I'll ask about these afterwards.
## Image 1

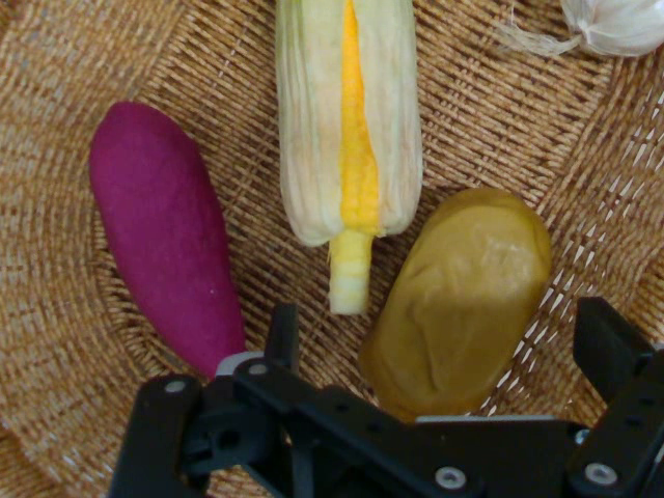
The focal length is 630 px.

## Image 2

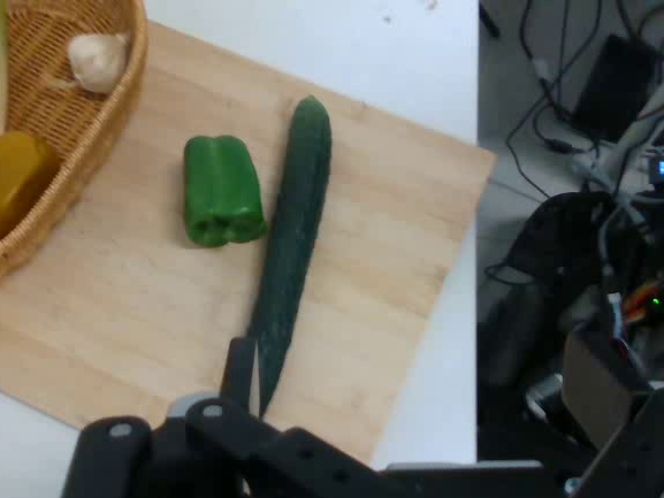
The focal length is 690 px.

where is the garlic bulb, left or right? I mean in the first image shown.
Right
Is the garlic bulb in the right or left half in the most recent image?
Left
